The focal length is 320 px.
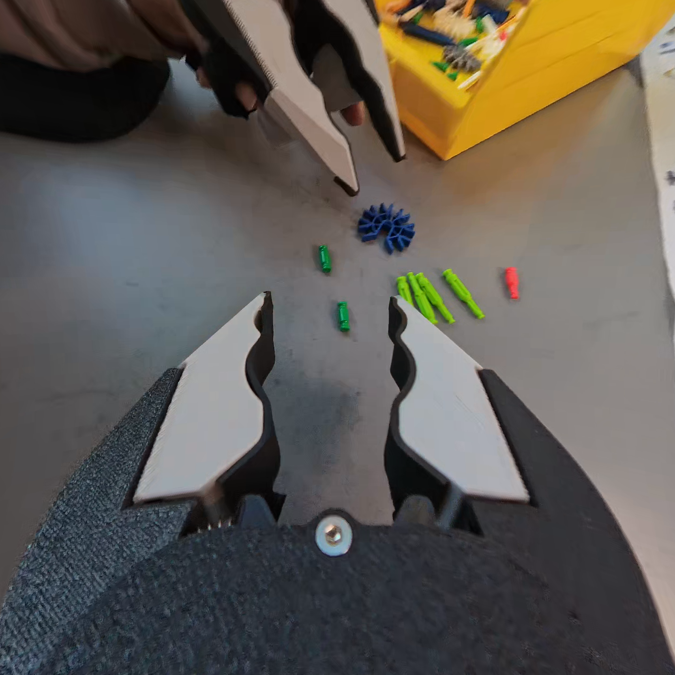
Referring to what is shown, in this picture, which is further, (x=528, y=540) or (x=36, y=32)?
(x=36, y=32)

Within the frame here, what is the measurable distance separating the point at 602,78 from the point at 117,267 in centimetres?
45.1

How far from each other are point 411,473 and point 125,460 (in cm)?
6.1

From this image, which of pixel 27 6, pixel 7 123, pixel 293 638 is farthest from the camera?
pixel 7 123

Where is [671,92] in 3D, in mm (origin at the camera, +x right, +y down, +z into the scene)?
(310, -228, 297)

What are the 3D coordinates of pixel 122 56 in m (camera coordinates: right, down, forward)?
(-0.160, -0.208, 0.230)

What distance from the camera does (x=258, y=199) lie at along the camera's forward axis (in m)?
0.22

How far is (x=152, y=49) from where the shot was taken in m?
0.20

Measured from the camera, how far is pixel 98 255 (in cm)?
19.2

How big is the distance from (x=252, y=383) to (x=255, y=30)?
163mm

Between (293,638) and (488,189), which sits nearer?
(293,638)

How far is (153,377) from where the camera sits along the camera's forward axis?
17.0 centimetres

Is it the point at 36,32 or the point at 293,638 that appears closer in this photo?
the point at 293,638

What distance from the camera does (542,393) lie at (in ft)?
0.61

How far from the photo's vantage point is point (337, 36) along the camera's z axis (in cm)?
16.8

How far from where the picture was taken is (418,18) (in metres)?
0.30

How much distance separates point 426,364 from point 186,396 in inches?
2.67

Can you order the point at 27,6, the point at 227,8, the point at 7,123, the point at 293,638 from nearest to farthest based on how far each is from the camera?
1. the point at 293,638
2. the point at 227,8
3. the point at 27,6
4. the point at 7,123

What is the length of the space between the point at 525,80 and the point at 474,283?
14.1cm

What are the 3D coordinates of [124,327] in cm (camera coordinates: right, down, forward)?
(-12.1, -0.6, 17.8)

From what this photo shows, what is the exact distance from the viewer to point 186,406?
0.263ft

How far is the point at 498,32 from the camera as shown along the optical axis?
0.30 metres

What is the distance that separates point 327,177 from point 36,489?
0.24 m
